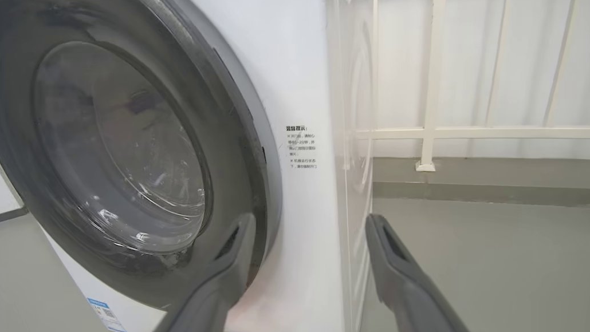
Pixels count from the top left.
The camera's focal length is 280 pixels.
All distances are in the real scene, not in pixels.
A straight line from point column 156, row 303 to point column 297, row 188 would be 333 millimeters long.
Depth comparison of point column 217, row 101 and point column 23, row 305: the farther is point column 23, row 305.
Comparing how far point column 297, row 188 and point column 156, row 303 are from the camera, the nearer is point column 297, row 188.
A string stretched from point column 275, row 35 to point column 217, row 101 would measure 82 millimeters.
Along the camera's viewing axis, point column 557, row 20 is 983 millimeters out.
